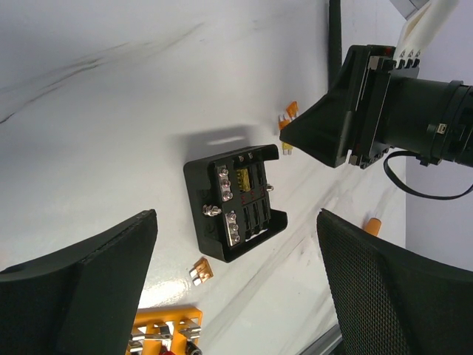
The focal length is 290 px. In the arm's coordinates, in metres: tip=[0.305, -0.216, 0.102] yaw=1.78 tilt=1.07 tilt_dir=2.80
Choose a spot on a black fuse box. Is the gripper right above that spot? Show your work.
Black fuse box: at (229, 188)
Spot straight below the gripper: (140, 199)
Error right in the picture ~ 0.067 m
Error up in the picture ~ 0.006 m
Picture right, in the arm's axes = (cos(yaw), sin(yaw)) = (cos(1.78), sin(1.78)) = (-0.208, 0.978)
Picture up, in the arm's axes = (-sin(yaw), cos(yaw)) = (-0.978, -0.208)
Move = error right * picture right + error up * picture up = 0.067 * (-0.208, 0.978) + 0.006 * (-0.978, -0.208) = (-0.020, 0.064) m
New position = tip + move = (0.305, -0.216) + (-0.020, 0.064) = (0.285, -0.152) m
Distance to move = sqrt((-0.020)**2 + 0.064**2) = 0.067 m
Lined up (within 0.02 m)? 0.067 >= 0.02, so no
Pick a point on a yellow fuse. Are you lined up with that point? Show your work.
Yellow fuse: at (242, 173)
Spot straight below the gripper: (140, 199)
Error right in the picture ~ 0.076 m
Error up in the picture ~ 0.020 m
Picture right, in the arm's axes = (cos(yaw), sin(yaw)) = (cos(1.78), sin(1.78)) = (-0.208, 0.978)
Picture up, in the arm's axes = (-sin(yaw), cos(yaw)) = (-0.978, -0.208)
Move = error right * picture right + error up * picture up = 0.076 * (-0.208, 0.978) + 0.020 * (-0.978, -0.208) = (-0.035, 0.070) m
New position = tip + move = (0.305, -0.216) + (-0.035, 0.070) = (0.270, -0.146) m
Distance to move = sqrt((-0.035)**2 + 0.070**2) = 0.078 m
Lined up (within 0.02 m)? 0.078 >= 0.02, so no
